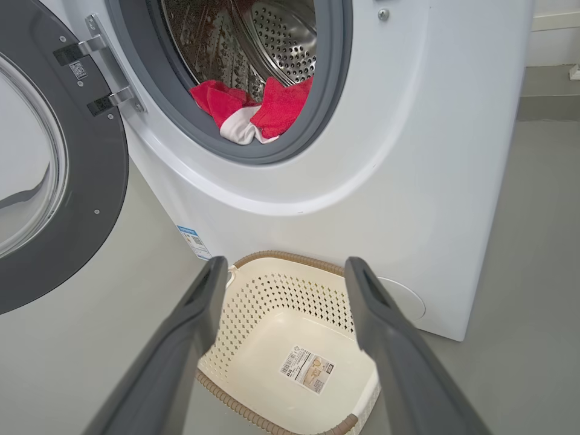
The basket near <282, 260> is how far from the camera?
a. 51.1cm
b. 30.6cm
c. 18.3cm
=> a
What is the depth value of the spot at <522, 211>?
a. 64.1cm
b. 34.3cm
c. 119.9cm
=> a
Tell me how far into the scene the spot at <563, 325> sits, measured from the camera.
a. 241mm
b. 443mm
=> b
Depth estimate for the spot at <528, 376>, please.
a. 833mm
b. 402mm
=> b
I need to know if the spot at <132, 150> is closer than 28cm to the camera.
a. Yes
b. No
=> b
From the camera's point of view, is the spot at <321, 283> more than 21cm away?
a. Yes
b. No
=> a
